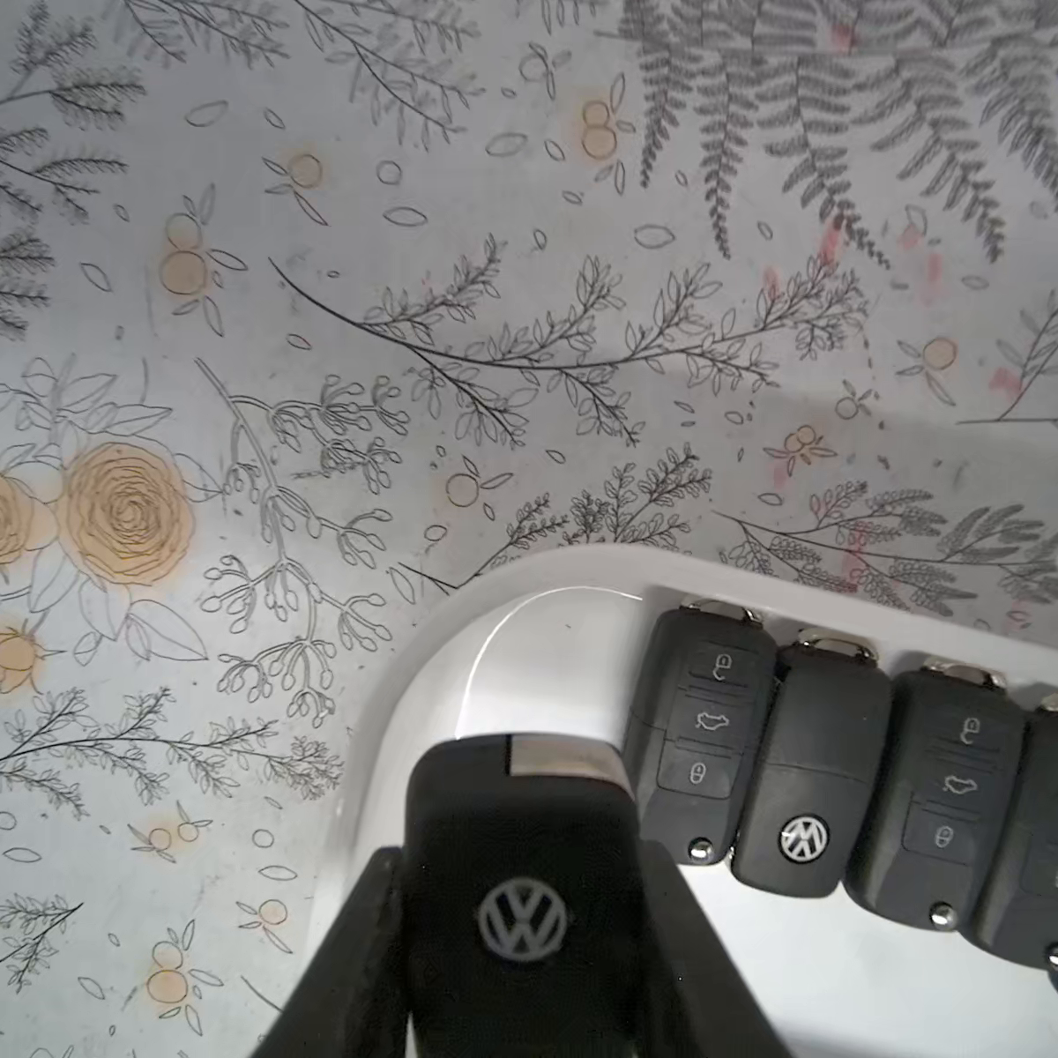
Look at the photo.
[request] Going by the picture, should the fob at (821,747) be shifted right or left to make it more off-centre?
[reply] right
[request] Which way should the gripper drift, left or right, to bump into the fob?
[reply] right
